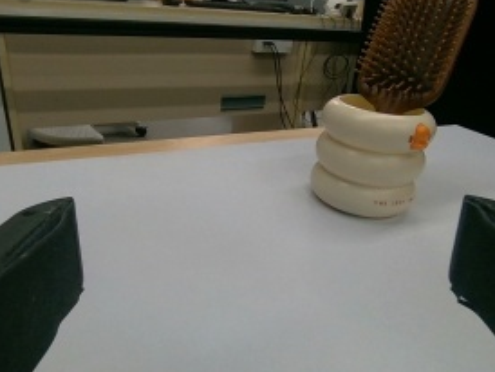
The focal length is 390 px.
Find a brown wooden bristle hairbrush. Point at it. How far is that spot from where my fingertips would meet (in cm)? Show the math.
Where the fingertips would meet: at (258, 210), depth ≈ 11.2 cm
Brown wooden bristle hairbrush: at (423, 20), depth ≈ 35.9 cm
Ahead = object depth - fingertip depth = 35.9 - 11.2 = 24.7 cm
Right of the fingertips ≈ 17.7 cm
Down from the fingertips ≈ -16.0 cm
Total distance = √(ahead² + right² + down²) = √(24.7² + 17.7² + (-16.0)²) = 34.3 cm
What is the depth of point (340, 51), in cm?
176.7
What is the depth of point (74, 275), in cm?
8.7
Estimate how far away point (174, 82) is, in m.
1.538
